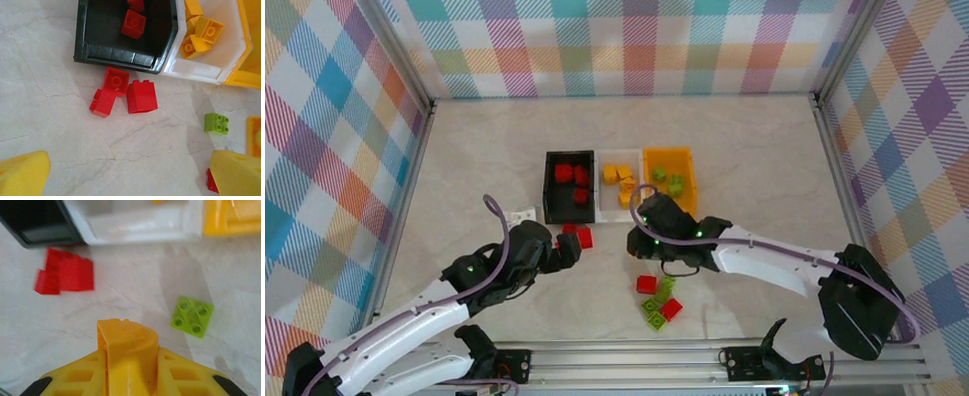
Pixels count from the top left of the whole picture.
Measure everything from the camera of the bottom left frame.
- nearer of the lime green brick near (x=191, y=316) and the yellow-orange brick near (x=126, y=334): the yellow-orange brick
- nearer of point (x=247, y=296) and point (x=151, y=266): point (x=247, y=296)
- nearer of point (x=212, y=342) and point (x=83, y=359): point (x=83, y=359)
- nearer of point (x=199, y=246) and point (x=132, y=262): point (x=199, y=246)
